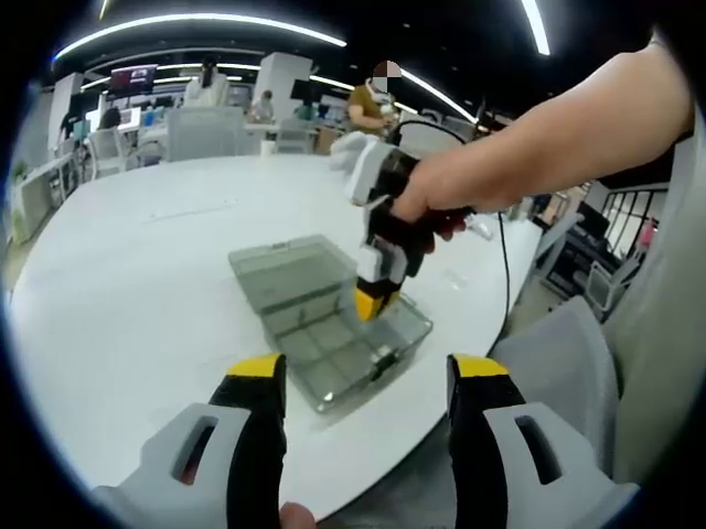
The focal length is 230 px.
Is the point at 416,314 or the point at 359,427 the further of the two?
the point at 416,314

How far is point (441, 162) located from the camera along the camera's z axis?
168 mm

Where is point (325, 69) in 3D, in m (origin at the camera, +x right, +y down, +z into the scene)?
(-0.808, -3.985, 3.815)

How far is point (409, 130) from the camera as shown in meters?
1.12

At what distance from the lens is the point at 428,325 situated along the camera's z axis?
26.0cm

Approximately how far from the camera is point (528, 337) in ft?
0.84

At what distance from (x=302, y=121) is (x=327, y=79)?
2.34m

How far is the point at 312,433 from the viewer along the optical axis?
0.540 ft

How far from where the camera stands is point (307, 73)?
367.5 centimetres

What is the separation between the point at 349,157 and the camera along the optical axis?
0.21m

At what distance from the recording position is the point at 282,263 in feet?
1.09

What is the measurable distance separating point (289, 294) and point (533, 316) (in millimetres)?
2351

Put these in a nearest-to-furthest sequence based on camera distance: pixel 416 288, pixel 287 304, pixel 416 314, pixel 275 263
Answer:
pixel 287 304
pixel 416 314
pixel 275 263
pixel 416 288

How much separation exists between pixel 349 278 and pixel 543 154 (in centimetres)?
25.5

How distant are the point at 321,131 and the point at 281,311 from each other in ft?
14.02

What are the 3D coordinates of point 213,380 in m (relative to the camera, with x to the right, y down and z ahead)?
(-0.152, 0.127, 0.175)

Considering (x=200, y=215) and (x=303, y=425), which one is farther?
(x=200, y=215)
